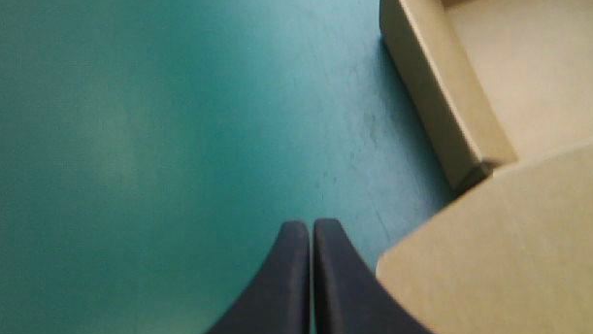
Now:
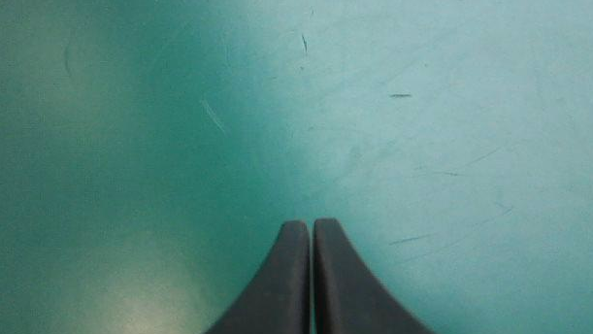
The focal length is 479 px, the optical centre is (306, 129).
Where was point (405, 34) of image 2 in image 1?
out of view
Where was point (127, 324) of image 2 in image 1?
out of view
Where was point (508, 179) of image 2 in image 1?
out of view
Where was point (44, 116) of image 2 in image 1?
out of view
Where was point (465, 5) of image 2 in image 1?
out of view
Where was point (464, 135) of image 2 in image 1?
out of view
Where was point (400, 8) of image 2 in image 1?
out of view
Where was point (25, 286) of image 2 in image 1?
out of view
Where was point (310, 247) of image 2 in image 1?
on the gripper
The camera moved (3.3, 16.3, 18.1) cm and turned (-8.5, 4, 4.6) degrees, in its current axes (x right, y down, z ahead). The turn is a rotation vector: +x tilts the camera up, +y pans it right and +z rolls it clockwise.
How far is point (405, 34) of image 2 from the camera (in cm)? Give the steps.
Same point in image 1: out of view, so can't triangulate
Estimated depth ≈ 21.6 cm
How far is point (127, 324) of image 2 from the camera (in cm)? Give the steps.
Same point in image 1: out of view, so can't triangulate
Estimated depth ≈ 20.2 cm
